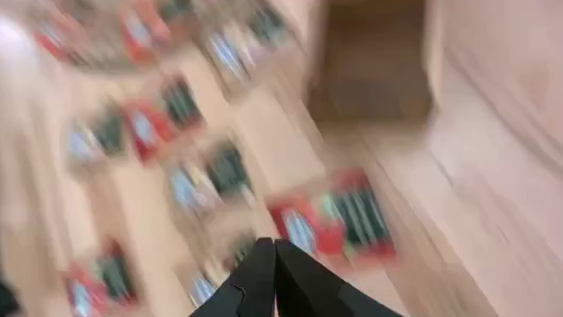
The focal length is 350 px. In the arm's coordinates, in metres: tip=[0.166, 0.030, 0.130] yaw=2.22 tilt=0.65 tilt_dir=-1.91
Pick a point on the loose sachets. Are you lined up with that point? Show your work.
Loose sachets: at (335, 219)
Where the gripper would land, going straight down: (336, 251)
Offset right in the image ≈ 0.000 m
Offset up in the image ≈ 0.023 m
Image right, in the arm's axes = (cos(yaw), sin(yaw)) = (cos(2.22), sin(2.22)) = (-0.605, 0.797)
Image up, in the arm's axes = (-sin(yaw), cos(yaw)) = (-0.797, -0.605)
Move = offset right × image right + offset up × image up = 0.000 × (-0.605, 0.797) + 0.023 × (-0.797, -0.605) = (-0.018, -0.014) m
Target = tip + move = (0.166, 0.030) + (-0.018, -0.014) = (0.148, 0.016) m
Length of the move = √((-0.018)² + (-0.014)²) = 0.023 m
Lined up (within 0.02 m)? 0.023 ≥ 0.02, so no
